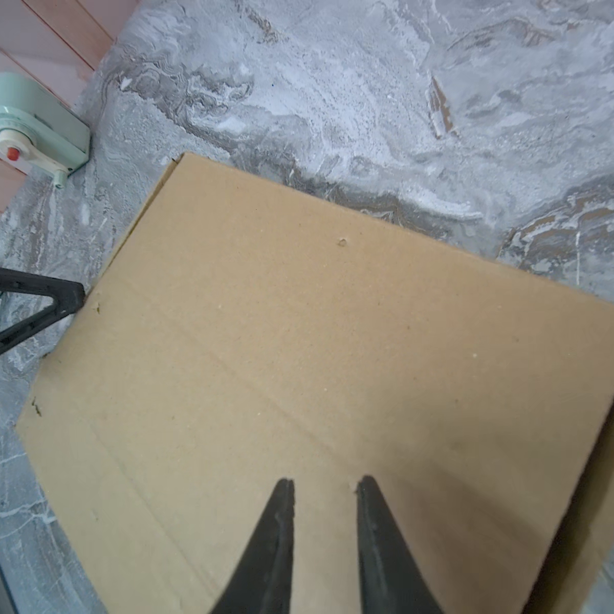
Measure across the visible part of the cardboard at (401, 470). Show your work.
Real span ≈ 28.3 cm
Edges: (56, 348), (609, 545)
Apparent span = √((609 − 56)² + (545 − 348)²) = 587 px
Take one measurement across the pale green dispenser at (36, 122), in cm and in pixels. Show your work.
Real span ≈ 8.4 cm
Edges: (6, 156), (57, 99)
Apparent span = √((57 − 6)² + (156 − 99)²) = 76 px
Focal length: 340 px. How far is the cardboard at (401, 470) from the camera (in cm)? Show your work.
Distance from the camera = focal length × real span ÷ apparent span = 340 × 28.3 ÷ 587 = 16.4 cm
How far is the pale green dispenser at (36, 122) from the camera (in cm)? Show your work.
Distance from the camera = focal length × real span ÷ apparent span = 340 × 8.4 ÷ 76 = 37.6 cm
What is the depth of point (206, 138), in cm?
32.8
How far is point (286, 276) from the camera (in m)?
0.173
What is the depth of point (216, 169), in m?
0.224
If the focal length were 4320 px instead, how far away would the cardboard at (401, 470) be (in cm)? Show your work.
Distance from the camera = focal length × real span ÷ apparent span = 4320 × 28.3 ÷ 587 = 208.3 cm
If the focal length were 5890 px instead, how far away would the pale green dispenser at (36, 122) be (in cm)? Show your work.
Distance from the camera = focal length × real span ÷ apparent span = 5890 × 8.4 ÷ 76 = 651.0 cm
